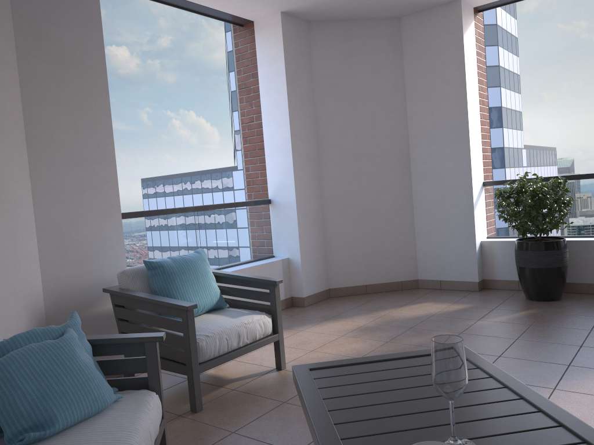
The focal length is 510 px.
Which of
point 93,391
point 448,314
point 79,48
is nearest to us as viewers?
point 93,391

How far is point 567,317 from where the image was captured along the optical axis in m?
4.03

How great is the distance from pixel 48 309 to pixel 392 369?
7.30 feet

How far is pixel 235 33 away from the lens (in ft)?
17.5

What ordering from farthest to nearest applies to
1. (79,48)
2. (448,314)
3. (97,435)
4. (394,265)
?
(394,265)
(448,314)
(79,48)
(97,435)

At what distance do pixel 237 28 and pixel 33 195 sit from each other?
3.07 meters

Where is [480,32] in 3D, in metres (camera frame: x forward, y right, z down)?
(5.46, 1.94, -2.02)

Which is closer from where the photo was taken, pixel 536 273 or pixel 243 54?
pixel 536 273

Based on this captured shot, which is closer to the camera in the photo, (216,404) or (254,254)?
(216,404)

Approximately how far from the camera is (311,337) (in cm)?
406

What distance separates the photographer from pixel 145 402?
6.48ft

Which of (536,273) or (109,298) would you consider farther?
(536,273)

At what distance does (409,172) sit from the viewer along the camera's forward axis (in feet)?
18.1

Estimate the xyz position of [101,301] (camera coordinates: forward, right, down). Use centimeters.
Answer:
(340, -129, 52)

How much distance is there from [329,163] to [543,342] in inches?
108

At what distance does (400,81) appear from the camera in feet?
17.9

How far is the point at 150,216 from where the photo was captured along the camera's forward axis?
414cm

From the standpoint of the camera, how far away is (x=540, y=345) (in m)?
3.44

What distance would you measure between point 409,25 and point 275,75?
5.08 ft

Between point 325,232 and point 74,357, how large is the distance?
12.3ft

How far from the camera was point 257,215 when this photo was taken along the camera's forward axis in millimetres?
5136

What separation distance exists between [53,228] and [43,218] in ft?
0.28

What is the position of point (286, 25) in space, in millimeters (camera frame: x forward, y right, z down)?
(5036, -99, -1933)
